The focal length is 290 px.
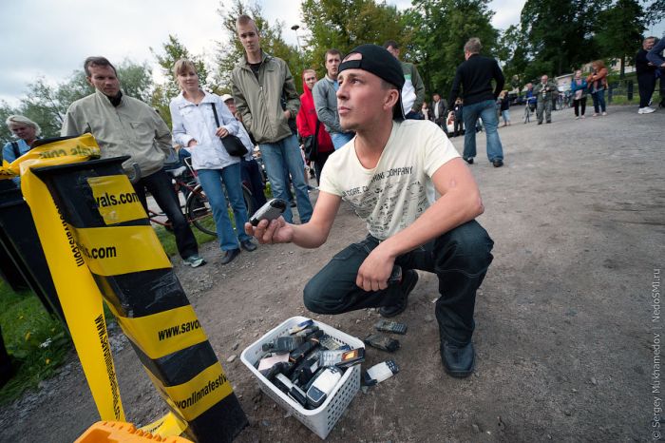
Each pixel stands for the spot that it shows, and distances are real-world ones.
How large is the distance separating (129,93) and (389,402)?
133ft

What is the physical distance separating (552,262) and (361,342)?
194cm

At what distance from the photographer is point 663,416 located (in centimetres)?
130

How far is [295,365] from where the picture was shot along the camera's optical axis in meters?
1.71

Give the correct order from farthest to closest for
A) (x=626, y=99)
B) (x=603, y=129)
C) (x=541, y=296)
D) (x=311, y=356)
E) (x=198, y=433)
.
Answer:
(x=626, y=99) > (x=603, y=129) > (x=541, y=296) > (x=311, y=356) > (x=198, y=433)

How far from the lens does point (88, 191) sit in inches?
42.1

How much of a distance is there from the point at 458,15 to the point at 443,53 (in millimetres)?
3577

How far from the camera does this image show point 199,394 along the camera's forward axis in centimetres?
138

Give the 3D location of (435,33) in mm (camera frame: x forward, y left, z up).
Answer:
(33156, -11935, 21725)

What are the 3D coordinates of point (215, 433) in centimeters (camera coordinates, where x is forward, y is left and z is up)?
(146, 60, -108)

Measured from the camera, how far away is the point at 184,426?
56.7 inches

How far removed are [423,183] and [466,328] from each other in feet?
2.91

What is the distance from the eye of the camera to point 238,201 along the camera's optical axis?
13.1 ft

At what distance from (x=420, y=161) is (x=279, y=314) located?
1.82 meters

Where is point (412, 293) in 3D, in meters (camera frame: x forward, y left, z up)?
(2.52, -0.71, -0.63)

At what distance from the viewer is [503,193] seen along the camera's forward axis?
4215mm

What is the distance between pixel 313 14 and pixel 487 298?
20389 mm

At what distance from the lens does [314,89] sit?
425 cm

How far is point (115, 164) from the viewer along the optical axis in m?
1.14

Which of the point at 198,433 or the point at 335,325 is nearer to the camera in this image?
the point at 198,433

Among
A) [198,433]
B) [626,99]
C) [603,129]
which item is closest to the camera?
[198,433]

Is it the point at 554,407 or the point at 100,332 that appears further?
the point at 554,407
